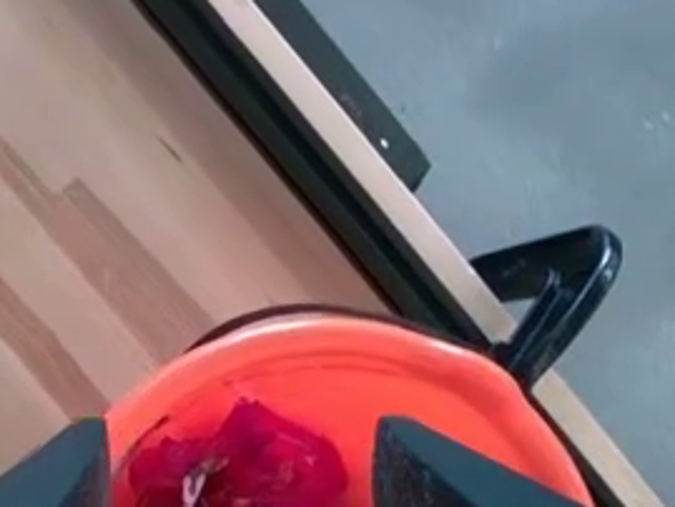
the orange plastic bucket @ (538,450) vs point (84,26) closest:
orange plastic bucket @ (538,450)
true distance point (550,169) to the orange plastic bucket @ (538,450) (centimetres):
123
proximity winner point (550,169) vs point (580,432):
point (580,432)
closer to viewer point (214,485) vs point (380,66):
point (214,485)
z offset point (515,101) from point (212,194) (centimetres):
107
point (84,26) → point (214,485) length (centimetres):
21
